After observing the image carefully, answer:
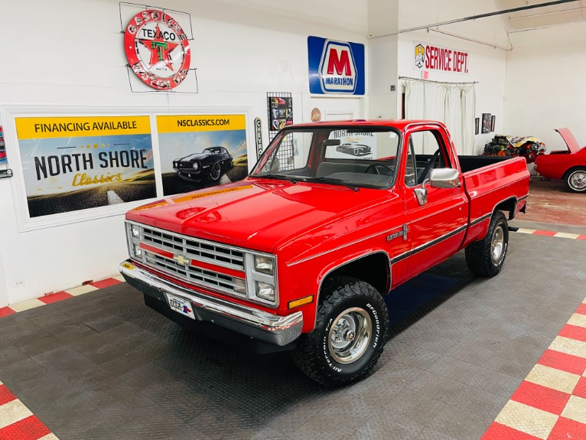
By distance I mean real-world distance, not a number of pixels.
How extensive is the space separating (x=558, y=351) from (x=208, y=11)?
5688 mm

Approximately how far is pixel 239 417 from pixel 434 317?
6.95 ft

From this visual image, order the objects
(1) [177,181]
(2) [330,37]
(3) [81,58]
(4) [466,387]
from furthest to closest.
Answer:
(2) [330,37]
(1) [177,181]
(3) [81,58]
(4) [466,387]

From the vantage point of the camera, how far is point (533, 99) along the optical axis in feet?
43.7

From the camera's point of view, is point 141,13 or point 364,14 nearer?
point 141,13

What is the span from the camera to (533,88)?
523 inches

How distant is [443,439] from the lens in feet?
8.39

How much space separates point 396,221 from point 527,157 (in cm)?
1081

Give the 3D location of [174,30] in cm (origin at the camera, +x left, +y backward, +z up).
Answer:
(152, -585, 243)

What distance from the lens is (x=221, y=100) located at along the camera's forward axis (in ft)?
21.4

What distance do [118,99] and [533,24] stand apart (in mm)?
12053

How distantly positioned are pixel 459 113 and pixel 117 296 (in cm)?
953

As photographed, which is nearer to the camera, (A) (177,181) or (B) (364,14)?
(A) (177,181)

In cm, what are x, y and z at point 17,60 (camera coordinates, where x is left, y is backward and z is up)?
(281, -464, 162)

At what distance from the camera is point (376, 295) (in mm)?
3193

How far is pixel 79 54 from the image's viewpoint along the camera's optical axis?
16.7ft

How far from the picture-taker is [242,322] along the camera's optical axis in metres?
2.64

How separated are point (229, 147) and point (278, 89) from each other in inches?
55.6

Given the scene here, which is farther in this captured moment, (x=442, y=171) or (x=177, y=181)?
(x=177, y=181)

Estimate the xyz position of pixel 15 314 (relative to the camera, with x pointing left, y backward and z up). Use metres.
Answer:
(2.83, -4.64, -0.96)

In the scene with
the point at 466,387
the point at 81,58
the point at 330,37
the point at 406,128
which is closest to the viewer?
the point at 466,387

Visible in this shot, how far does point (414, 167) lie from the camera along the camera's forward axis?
381cm

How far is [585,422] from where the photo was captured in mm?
2680
